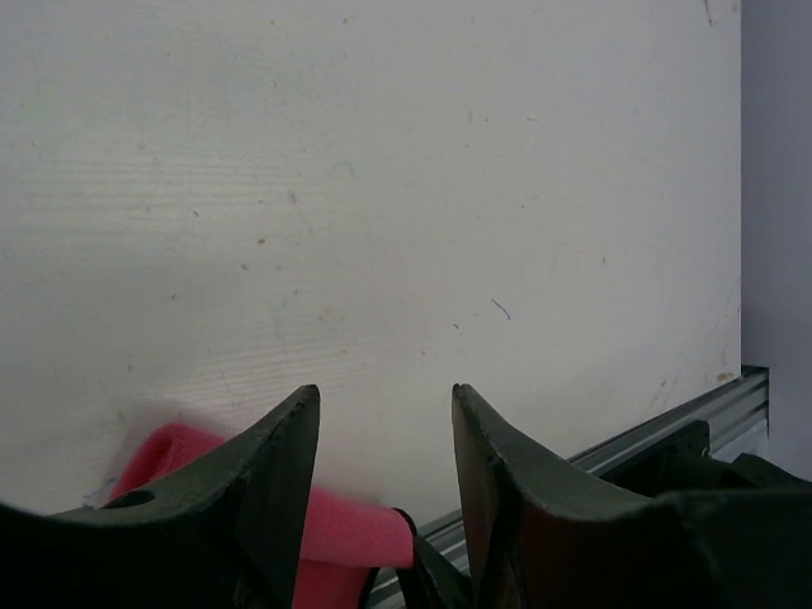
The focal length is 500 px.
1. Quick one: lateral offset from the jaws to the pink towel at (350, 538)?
0.9 inches left.
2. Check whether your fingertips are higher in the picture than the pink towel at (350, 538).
Yes.
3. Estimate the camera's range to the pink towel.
9.3 inches.
